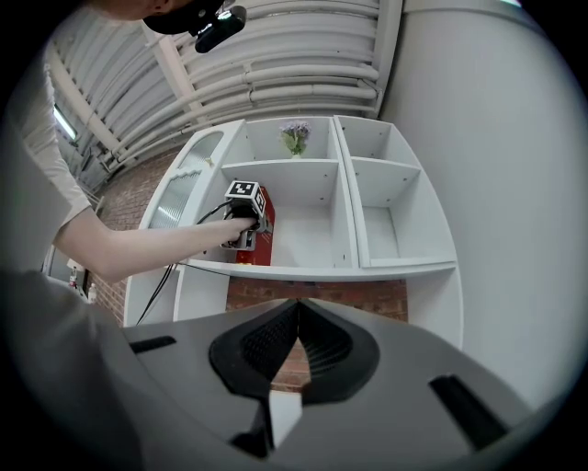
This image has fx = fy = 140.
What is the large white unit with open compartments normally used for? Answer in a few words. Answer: Storing and displaying items
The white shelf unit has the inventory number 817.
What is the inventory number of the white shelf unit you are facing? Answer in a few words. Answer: 817
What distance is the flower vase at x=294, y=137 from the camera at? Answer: Maybe 48.9 cm.
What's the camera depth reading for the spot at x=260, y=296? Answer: The depth is 53.1 cm.
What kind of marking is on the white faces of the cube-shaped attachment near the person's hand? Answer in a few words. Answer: Black-and-white square marker patterns
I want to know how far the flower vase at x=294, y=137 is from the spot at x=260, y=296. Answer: About 65.7 cm apart.
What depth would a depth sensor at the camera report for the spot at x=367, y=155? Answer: Roughly 62.3 cm from the viewpoint.
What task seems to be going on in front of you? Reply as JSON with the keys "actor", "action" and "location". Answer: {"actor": "person with a hand-held device", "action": "handling a red object", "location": "white shelf unit"}
